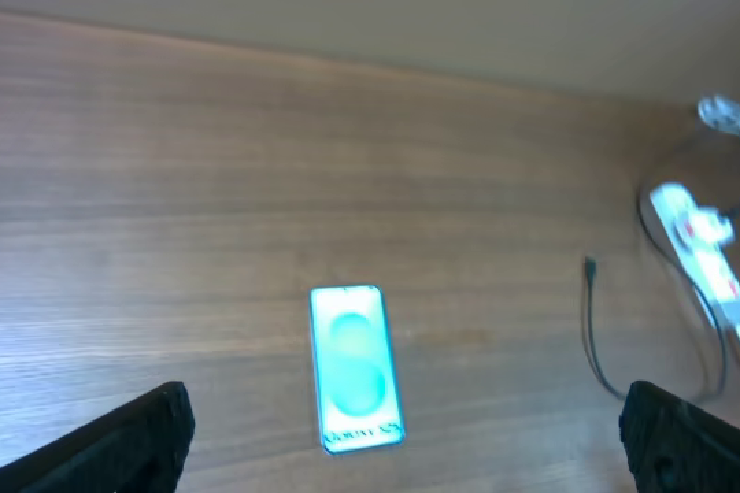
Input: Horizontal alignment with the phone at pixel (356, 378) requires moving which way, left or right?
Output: I'd say left.
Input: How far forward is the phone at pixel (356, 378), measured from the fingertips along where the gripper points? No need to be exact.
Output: It's 9 inches.
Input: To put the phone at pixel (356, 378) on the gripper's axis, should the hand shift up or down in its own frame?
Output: Go down.
